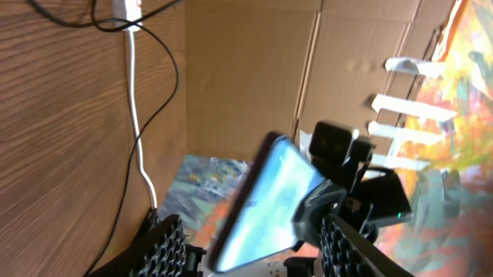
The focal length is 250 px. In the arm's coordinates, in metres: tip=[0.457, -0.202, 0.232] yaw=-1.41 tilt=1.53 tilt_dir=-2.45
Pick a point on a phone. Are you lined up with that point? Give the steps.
Phone: at (265, 204)
Where the gripper would land if lowered vertically: left of the image
Gap right in the image ≈ 0.001 m
Gap up in the image ≈ -0.049 m
Image right, in the arm's axes = (cos(yaw), sin(yaw)) = (cos(-1.41), sin(-1.41)) = (0.160, -0.987)
Image up, in the arm's axes = (-sin(yaw), cos(yaw)) = (0.987, 0.160)
Move = gap right · image right + gap up · image up = 0.001 · (0.160, -0.987) + (-0.049) · (0.987, 0.160) = (-0.048, -0.009) m
New position = tip + move = (0.457, -0.202) + (-0.048, -0.009) = (0.409, -0.211) m
Distance to move = √((-0.048)² + (-0.009)²) = 0.049 m
Lined up (within 0.02 m)? 0.049 ≥ 0.02, so no
